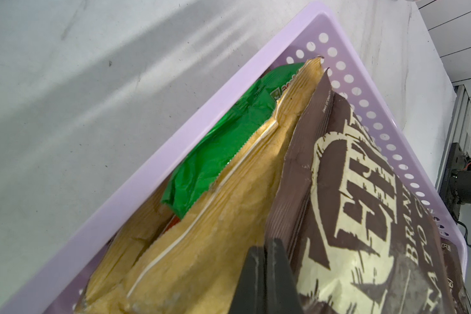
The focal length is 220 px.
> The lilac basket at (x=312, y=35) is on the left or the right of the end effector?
right
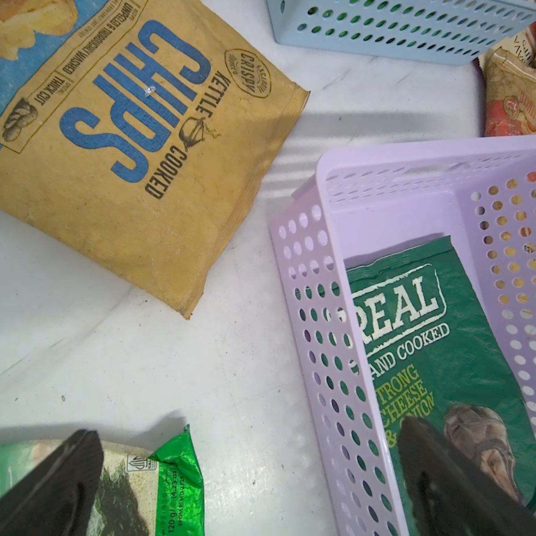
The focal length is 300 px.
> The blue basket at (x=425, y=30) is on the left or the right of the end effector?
right
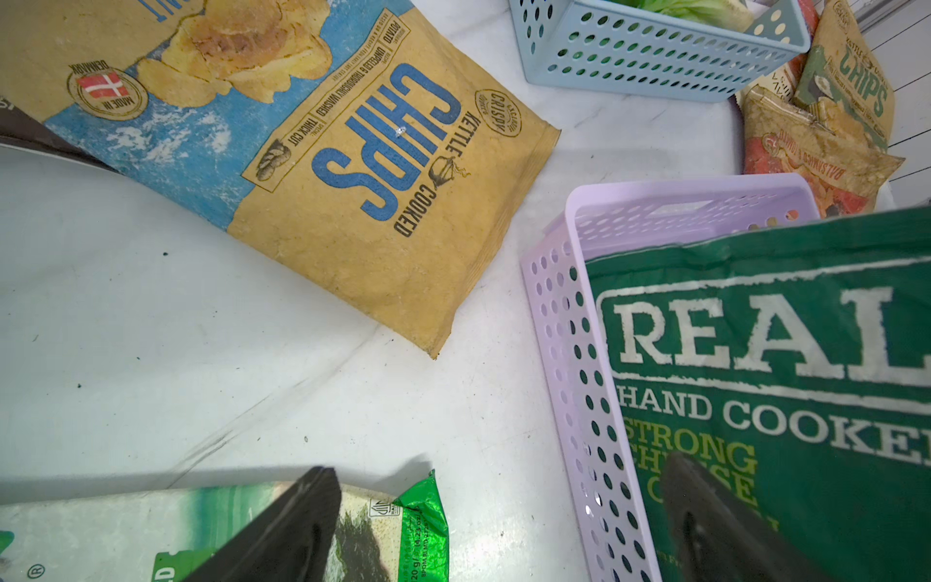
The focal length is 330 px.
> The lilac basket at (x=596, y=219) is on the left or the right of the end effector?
right
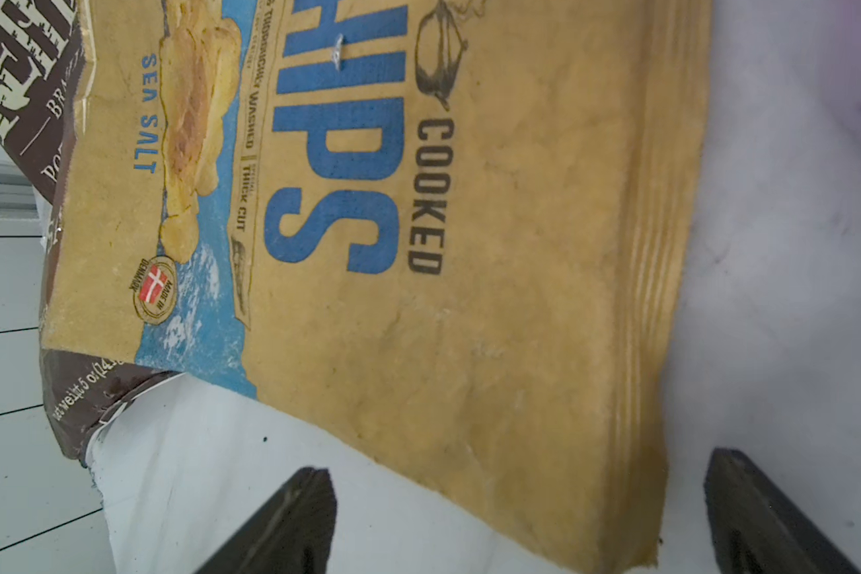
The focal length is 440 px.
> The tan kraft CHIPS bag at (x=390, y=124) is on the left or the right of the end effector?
left
